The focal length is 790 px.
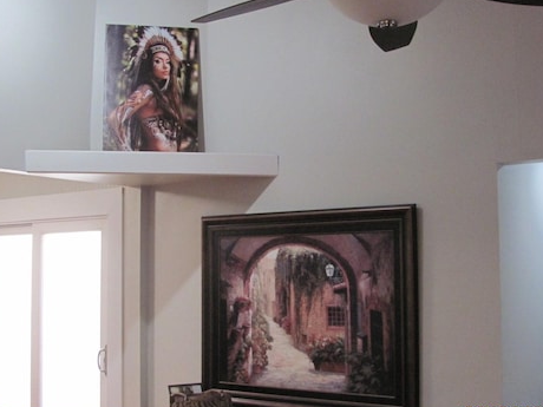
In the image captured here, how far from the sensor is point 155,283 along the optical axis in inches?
189

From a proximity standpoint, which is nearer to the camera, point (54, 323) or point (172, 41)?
point (172, 41)

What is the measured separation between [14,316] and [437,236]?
3588mm

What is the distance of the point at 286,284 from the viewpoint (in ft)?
13.9

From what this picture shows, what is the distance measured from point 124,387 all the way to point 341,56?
2.39 meters

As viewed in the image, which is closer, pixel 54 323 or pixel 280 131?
pixel 280 131

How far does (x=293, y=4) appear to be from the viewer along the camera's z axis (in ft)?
14.3

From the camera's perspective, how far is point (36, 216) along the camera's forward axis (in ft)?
18.8

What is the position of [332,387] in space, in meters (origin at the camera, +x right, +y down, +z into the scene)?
(0.31, 0.95, 4.05)

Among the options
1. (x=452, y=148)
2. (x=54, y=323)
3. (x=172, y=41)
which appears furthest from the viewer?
(x=54, y=323)

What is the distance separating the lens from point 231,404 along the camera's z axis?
4261 mm

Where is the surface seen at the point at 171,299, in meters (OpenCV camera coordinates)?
(-0.60, 0.57, 4.70)

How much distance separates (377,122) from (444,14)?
61cm

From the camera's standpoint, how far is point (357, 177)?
410cm

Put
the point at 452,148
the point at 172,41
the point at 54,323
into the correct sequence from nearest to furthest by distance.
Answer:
the point at 452,148
the point at 172,41
the point at 54,323

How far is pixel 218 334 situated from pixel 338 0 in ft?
8.80

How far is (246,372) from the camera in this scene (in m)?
4.34

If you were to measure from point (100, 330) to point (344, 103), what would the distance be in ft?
7.53

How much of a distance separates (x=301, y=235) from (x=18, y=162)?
1.54 meters

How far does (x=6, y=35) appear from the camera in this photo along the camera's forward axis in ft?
13.2

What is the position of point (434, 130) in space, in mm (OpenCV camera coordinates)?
(799, -358, 3880)

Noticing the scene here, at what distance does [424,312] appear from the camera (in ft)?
12.6
